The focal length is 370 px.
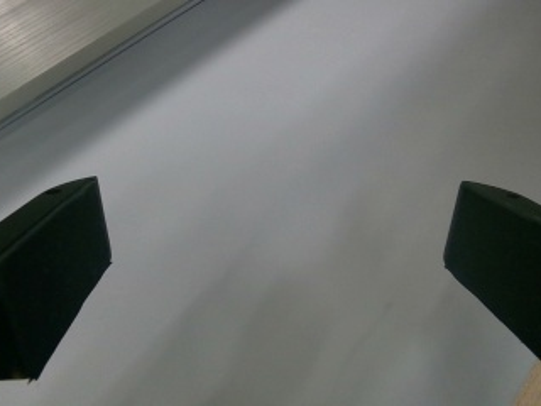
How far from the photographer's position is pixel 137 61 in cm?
20.7

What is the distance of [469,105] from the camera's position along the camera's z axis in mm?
185

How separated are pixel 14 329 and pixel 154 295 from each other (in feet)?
0.25

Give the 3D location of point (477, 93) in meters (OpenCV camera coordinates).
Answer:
(0.104, -0.055, 0.189)

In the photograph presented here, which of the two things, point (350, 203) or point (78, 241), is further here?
point (350, 203)

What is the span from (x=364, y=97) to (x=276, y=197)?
0.244 ft

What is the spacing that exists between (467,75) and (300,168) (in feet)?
0.35

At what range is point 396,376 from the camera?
0.403ft

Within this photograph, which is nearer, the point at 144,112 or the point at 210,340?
the point at 210,340

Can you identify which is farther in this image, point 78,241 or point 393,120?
point 393,120

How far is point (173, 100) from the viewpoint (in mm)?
190

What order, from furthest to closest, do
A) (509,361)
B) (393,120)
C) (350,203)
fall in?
1. (393,120)
2. (350,203)
3. (509,361)

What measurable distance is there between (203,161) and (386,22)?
14.1 cm

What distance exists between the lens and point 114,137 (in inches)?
7.01

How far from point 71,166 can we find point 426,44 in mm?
199

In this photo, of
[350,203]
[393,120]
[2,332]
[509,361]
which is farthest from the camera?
[393,120]

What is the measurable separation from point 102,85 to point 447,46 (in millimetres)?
192

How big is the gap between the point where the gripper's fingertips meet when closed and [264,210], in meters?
0.04

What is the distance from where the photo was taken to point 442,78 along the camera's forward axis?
0.20 meters

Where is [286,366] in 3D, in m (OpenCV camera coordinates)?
(0.005, 0.055, 0.125)

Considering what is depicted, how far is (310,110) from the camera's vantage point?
18.5 centimetres

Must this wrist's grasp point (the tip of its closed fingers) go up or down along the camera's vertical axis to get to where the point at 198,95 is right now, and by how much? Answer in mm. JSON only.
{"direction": "up", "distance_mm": 59}

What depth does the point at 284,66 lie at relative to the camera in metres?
0.20

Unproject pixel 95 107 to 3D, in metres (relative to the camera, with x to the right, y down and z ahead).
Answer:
(-0.093, -0.051, 0.189)

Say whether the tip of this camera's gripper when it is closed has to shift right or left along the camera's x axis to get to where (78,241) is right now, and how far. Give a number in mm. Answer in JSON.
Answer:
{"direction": "left", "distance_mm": 47}

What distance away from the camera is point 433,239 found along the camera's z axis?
5.85 inches

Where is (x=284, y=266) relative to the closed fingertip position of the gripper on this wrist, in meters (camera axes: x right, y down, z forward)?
(0.001, 0.023, 0.031)
